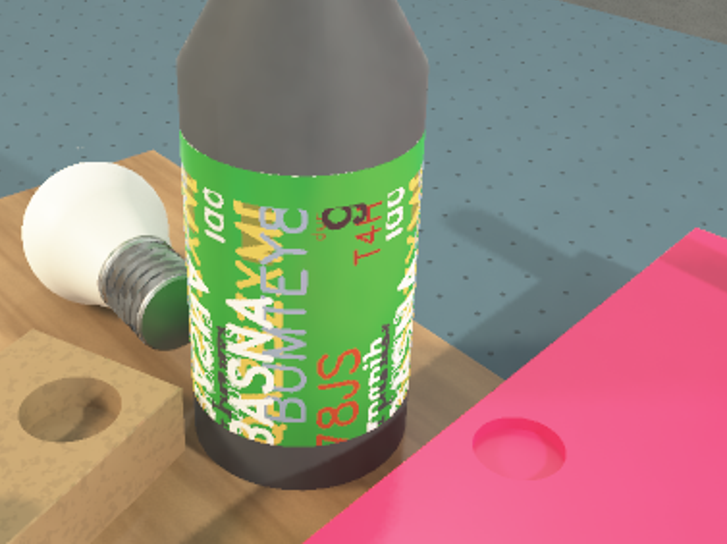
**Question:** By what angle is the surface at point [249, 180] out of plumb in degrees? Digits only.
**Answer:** 1

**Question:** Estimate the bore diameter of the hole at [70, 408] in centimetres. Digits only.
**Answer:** 2.6

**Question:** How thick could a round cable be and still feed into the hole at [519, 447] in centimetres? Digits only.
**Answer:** 2.2

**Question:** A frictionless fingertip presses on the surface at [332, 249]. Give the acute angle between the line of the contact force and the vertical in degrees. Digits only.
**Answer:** 90

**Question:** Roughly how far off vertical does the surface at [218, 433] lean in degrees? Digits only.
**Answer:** 1

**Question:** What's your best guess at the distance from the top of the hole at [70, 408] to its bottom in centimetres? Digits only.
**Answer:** 1.0

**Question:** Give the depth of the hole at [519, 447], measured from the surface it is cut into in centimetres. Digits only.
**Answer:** 0.4

